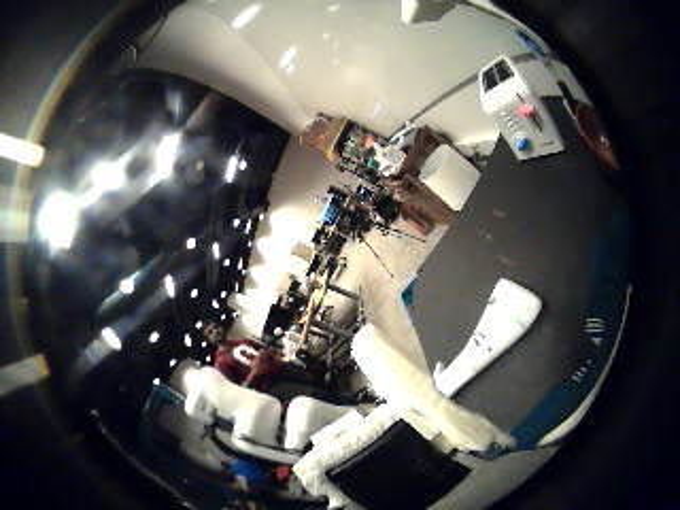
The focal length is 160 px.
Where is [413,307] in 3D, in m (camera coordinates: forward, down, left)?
(0.472, 0.175, -0.242)

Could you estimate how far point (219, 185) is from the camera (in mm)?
3490

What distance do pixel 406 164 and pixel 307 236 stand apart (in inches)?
222.32

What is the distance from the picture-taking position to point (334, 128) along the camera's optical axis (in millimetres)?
1689

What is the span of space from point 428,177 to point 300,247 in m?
5.68

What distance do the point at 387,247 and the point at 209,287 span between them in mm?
5825

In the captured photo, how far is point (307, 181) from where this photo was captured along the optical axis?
5.87 meters

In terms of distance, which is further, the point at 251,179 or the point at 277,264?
the point at 277,264

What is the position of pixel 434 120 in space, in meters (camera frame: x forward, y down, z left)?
(0.781, -0.895, -0.656)

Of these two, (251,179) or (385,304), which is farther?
(251,179)

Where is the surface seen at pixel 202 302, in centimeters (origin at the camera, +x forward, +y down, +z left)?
(447.8, 177.4, 471.4)

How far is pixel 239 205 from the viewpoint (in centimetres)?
471.5

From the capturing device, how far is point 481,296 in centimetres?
27.1

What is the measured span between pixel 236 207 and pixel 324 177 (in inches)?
129.44

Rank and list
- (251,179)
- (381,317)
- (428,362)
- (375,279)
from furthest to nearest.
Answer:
1. (251,179)
2. (375,279)
3. (381,317)
4. (428,362)

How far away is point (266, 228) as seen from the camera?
640.1 centimetres

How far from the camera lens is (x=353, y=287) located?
325.1 centimetres

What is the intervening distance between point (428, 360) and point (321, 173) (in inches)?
251.72

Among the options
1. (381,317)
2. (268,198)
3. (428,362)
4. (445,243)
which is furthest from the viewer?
(268,198)

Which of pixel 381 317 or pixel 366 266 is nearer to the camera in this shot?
pixel 381 317

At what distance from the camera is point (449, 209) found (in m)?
1.09

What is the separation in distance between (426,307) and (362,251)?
133.22 inches

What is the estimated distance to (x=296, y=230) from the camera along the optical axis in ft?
20.77
